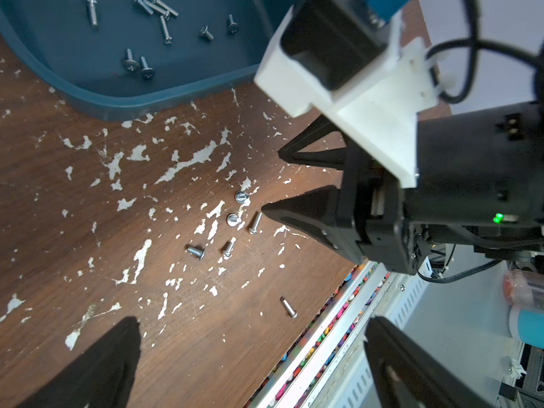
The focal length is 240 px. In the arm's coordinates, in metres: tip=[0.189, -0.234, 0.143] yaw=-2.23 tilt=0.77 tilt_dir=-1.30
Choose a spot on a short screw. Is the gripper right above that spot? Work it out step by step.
Short screw: pixel (204, 33)
Where the gripper would land: (174, 274)
Error right in the picture ~ 0.016 m
Error up in the picture ~ 0.213 m
Picture right, in the arm's axes = (cos(yaw), sin(yaw)) = (cos(-2.23), sin(-2.23)) = (-0.612, -0.790)
Picture up, in the arm's axes = (-sin(yaw), cos(yaw)) = (0.790, -0.612)
Move = error right * picture right + error up * picture up = 0.016 * (-0.612, -0.790) + 0.213 * (0.790, -0.612) = (0.158, -0.143) m
New position = tip + move = (0.189, -0.234) + (0.158, -0.143) = (0.347, -0.377) m
Distance to move = sqrt(0.158**2 + (-0.143)**2) = 0.213 m
Lined up (within 0.02 m)? 0.213 >= 0.02, so no
